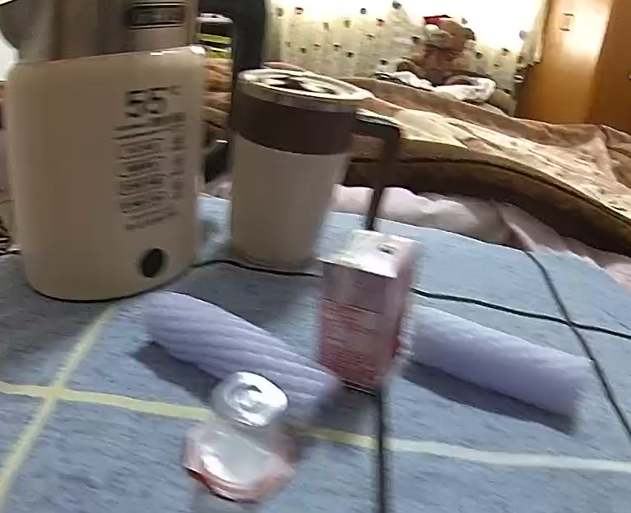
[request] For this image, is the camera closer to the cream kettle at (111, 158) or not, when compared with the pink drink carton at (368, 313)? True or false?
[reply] False
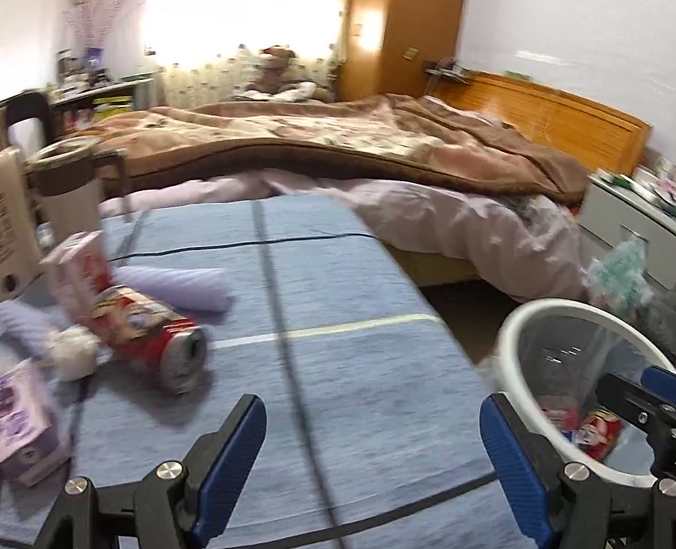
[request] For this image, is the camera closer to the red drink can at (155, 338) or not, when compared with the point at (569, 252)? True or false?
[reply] True
